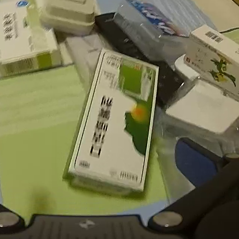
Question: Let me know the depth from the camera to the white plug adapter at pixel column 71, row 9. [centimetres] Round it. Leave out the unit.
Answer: 29

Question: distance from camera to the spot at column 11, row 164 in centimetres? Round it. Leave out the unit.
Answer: 23

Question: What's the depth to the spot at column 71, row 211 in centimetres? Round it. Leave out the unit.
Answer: 21

